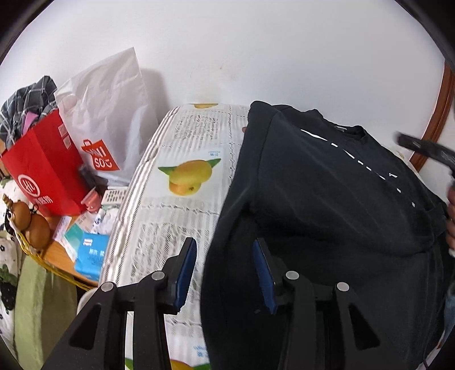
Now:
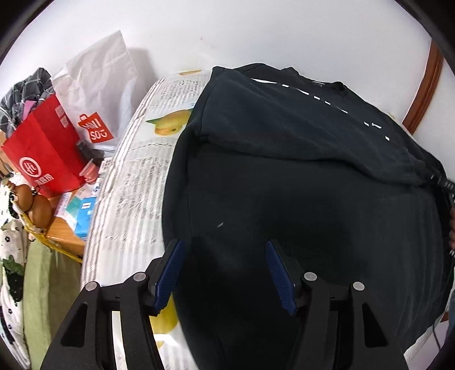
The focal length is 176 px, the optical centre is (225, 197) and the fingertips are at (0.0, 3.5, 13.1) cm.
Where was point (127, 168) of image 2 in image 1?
[138, 231]
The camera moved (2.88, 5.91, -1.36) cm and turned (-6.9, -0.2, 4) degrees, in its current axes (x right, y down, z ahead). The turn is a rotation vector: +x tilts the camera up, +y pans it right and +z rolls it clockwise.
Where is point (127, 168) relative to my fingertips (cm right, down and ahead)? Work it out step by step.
Same point in image 1: (138, 231)
Lens distortion: too large to triangulate
Depth by eye ≈ 19.3 cm
Right of the camera ≈ -12.3 cm
Down from the camera ≈ -3.6 cm
From the fingertips = (right, down, depth) − fingertips = (-12.3, -3.6, 19.3) − (0.0, 3.5, 13.1) = (-12.3, -7.1, 6.2) cm
Would closing now pinch that exact spot? no
